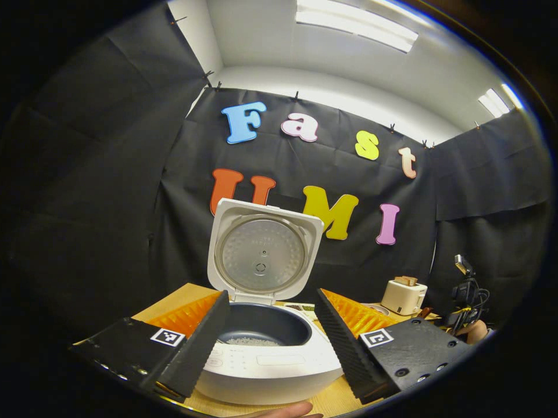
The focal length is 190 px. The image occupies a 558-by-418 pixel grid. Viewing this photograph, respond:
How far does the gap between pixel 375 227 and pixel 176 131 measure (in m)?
1.28

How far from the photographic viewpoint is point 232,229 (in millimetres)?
372

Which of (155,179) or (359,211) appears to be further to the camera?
(359,211)

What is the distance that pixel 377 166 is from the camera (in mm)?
1029

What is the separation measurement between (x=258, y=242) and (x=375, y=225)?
0.87m

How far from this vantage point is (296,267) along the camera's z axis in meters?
0.41

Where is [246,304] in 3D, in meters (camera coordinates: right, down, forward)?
(-0.070, 0.235, 0.349)

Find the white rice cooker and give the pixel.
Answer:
(269, 366)

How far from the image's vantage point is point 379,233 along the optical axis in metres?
1.00

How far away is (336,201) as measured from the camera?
3.172 feet

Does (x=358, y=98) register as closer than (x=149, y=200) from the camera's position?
No

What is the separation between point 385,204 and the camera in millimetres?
1021

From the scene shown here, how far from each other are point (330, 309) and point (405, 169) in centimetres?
132.6

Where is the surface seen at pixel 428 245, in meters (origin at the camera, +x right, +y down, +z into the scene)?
(1.101, 0.304, 1.018)

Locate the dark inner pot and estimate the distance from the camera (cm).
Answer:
[257, 334], 33.8 cm

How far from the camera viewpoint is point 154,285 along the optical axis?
735mm

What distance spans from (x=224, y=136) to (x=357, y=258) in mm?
1080

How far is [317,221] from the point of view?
40.1cm

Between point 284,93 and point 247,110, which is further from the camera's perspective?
point 284,93
